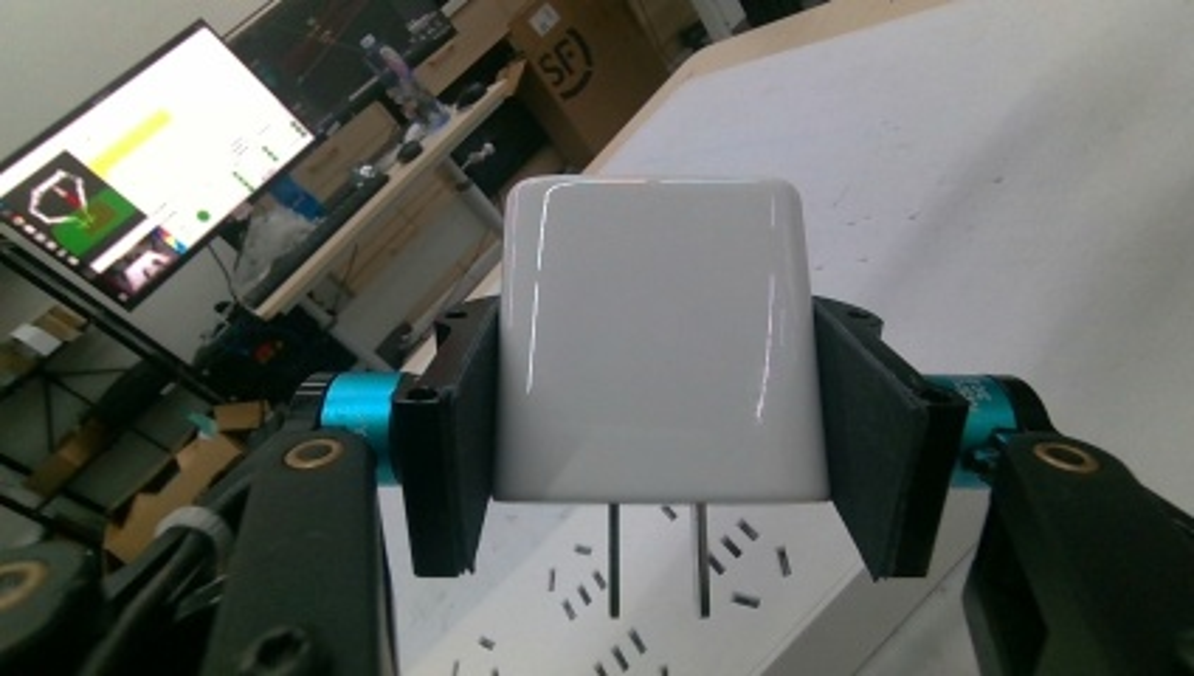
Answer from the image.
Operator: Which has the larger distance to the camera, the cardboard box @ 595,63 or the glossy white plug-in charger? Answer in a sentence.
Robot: The cardboard box is more distant.
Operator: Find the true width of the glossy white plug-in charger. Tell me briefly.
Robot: Maybe 0.04 metres.
